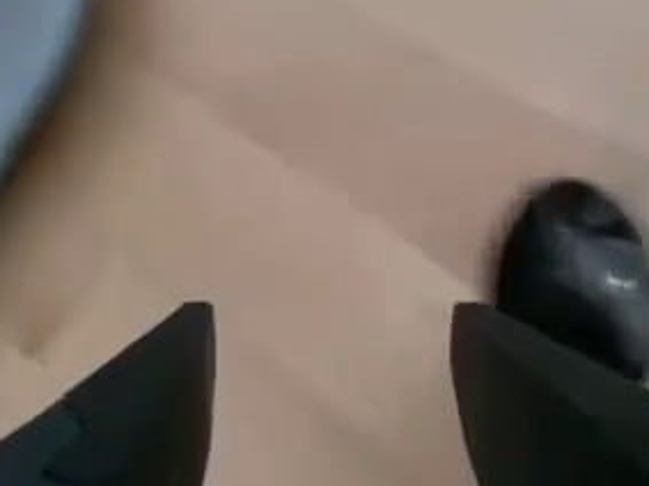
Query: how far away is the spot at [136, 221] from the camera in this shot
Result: roughly 22.6 centimeters
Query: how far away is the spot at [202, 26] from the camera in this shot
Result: roughly 23.0 centimeters
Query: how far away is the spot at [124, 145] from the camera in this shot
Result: roughly 23.2 centimeters
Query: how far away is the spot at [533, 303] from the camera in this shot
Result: roughly 17.5 centimeters
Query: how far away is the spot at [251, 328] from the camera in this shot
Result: roughly 20.8 centimeters
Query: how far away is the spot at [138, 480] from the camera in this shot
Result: roughly 6.3 centimeters
